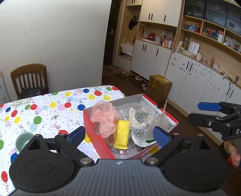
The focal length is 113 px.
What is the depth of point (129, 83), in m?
2.521
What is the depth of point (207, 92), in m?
1.365
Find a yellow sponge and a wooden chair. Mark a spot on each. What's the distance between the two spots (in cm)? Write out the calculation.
Yellow sponge: pixel (122, 132), depth ≈ 33.0 cm
Wooden chair: pixel (29, 68), depth ≈ 84.5 cm
Offset in the image plane ≈ 101.8 cm
Depth offset = 84.5 - 33.0 = 51.5 cm
Distance = √(offset in the image plane² + depth offset²) = √(101.8² + 51.5²) = 114.1 cm
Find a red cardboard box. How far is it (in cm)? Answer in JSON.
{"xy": [95, 133], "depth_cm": 31.0}
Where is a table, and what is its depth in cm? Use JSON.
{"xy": [45, 108], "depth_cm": 46.4}
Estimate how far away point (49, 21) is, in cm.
73.7
